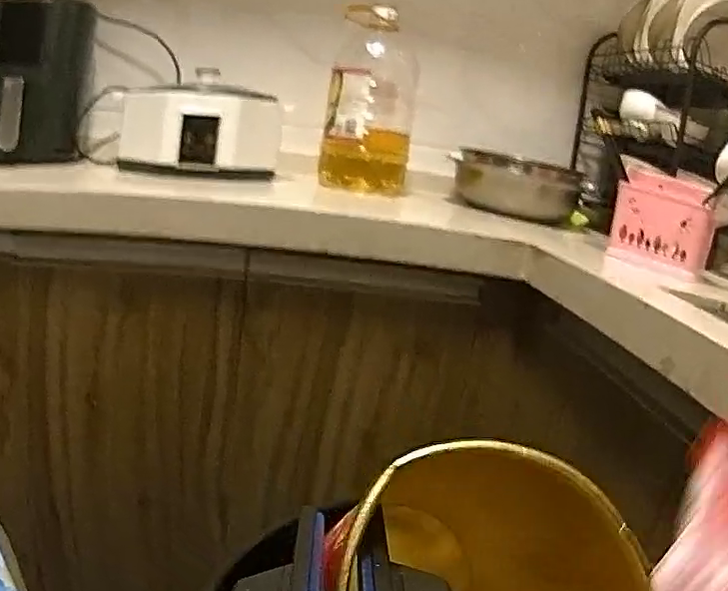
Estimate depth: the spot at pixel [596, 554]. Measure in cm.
10.7 cm, roughly.
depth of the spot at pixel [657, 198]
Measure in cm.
Roughly 77.8 cm.
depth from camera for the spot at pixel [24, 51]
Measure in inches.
About 33.7 in.
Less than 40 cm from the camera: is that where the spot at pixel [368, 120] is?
no
